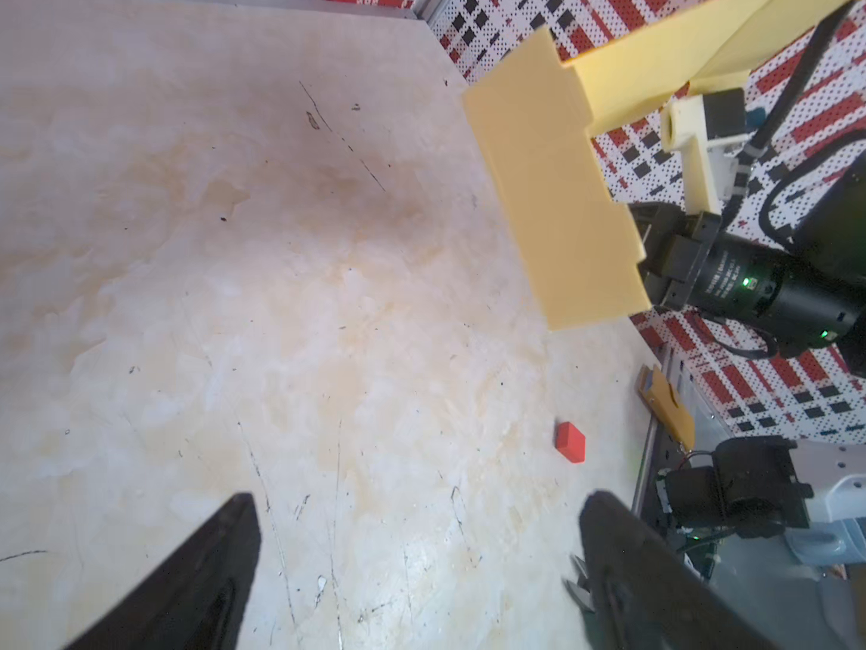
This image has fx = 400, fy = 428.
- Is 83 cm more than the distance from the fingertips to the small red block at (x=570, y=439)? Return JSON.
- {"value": true}
